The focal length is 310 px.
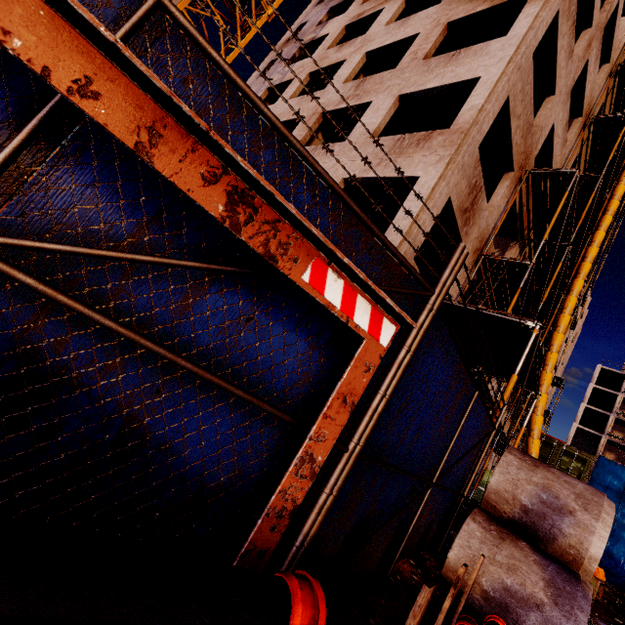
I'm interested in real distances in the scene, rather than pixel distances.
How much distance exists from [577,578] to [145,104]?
563 centimetres

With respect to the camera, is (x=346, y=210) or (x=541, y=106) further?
(x=541, y=106)

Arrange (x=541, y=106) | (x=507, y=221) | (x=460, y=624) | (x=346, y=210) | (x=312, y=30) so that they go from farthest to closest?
1. (x=312, y=30)
2. (x=507, y=221)
3. (x=541, y=106)
4. (x=460, y=624)
5. (x=346, y=210)

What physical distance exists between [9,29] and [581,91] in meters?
22.0

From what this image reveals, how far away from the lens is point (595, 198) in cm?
1548

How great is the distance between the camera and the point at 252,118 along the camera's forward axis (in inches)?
57.4

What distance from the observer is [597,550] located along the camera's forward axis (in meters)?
3.73

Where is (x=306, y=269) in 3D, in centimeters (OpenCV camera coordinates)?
(-3, -18, 127)

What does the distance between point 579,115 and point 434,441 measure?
21.0m

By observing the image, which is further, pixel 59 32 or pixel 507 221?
pixel 507 221

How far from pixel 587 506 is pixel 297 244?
5.23 metres

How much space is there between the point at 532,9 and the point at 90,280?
580 inches

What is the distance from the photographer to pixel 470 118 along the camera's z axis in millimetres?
8727

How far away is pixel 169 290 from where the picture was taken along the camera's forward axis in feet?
4.40

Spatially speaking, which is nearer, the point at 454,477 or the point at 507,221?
the point at 454,477

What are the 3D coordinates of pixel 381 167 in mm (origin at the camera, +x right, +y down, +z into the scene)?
(2148, -4525, 9750)

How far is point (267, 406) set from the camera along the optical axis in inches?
60.9

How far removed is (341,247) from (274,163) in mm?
555

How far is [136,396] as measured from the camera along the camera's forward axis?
1.35 meters

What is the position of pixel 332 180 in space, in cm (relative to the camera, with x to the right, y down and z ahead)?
(10, -67, 159)

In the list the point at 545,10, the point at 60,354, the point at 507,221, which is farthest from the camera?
the point at 507,221

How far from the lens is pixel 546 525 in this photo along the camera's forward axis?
4.02 m

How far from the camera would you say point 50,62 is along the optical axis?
0.84m
